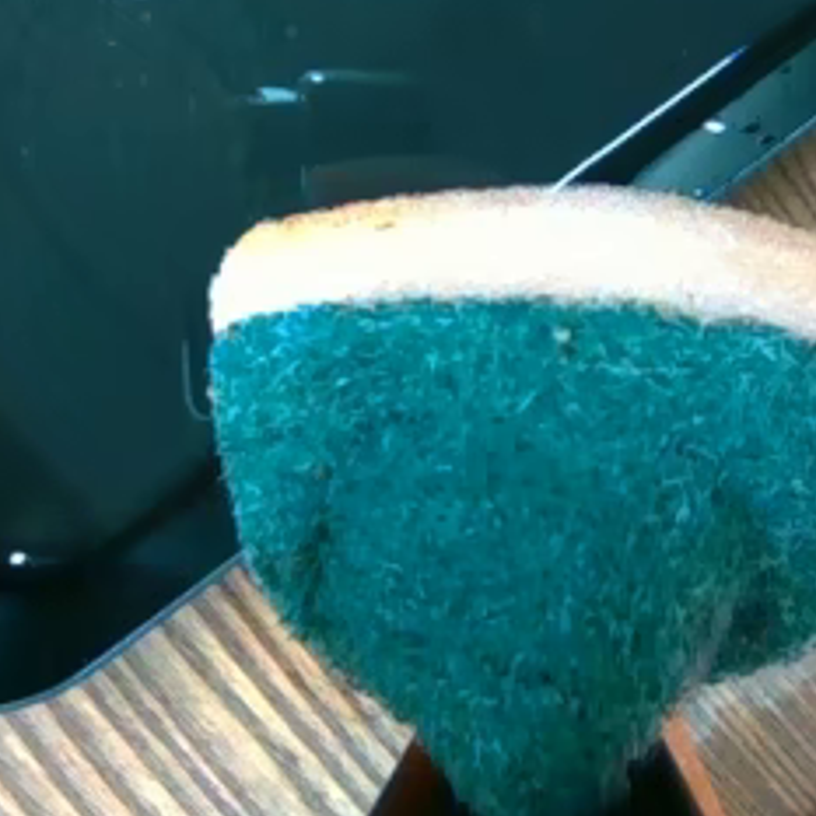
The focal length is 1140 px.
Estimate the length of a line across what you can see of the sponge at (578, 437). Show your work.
True size: about 4.1 cm
Endpoints: (388, 202), (760, 662)
Size in pixels = sqrt((760 - 388)^2 + (662 - 202)^2) = 592 px
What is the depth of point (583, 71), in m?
0.188
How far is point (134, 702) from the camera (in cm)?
19.9
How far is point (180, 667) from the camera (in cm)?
19.9
